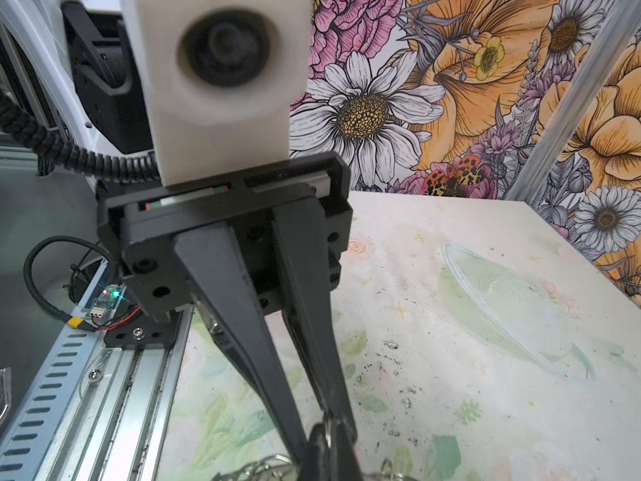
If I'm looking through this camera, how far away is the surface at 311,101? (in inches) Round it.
about 25 inches
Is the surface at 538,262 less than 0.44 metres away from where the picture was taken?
no
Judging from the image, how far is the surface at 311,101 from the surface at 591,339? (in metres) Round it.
about 0.60 metres
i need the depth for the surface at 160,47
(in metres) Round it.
about 0.07 metres
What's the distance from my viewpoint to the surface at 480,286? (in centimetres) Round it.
about 48 centimetres
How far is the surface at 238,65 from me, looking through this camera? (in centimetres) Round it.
about 8 centimetres
